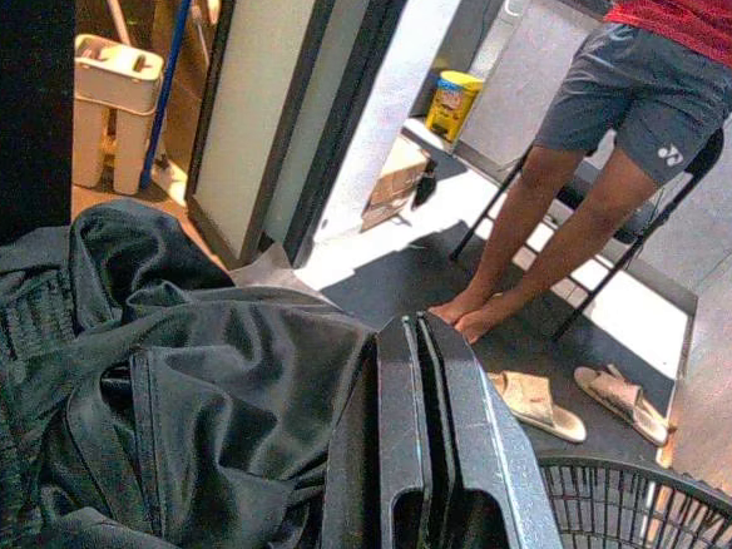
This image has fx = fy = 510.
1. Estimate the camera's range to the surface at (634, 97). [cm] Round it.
109 cm
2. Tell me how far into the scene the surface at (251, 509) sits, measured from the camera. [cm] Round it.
23 cm
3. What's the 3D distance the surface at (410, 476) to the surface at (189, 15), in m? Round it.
1.33 m
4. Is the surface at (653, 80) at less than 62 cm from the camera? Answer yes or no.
no
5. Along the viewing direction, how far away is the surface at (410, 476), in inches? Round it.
3 in
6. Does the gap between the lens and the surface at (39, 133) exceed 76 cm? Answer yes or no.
no
